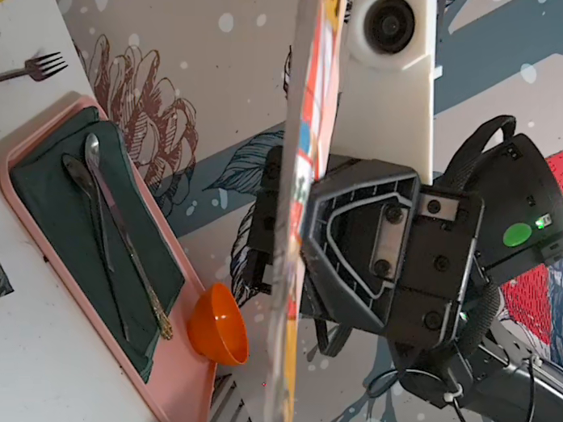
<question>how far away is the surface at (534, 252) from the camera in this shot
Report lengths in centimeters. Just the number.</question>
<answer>30.7</answer>
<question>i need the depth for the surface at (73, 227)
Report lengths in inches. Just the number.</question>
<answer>22.3</answer>
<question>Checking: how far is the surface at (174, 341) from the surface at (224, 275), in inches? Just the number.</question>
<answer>6.7</answer>
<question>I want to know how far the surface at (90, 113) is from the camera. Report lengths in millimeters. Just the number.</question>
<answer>683</answer>
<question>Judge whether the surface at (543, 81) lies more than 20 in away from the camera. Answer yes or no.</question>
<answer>yes</answer>
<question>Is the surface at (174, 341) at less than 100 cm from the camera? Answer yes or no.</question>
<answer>yes</answer>
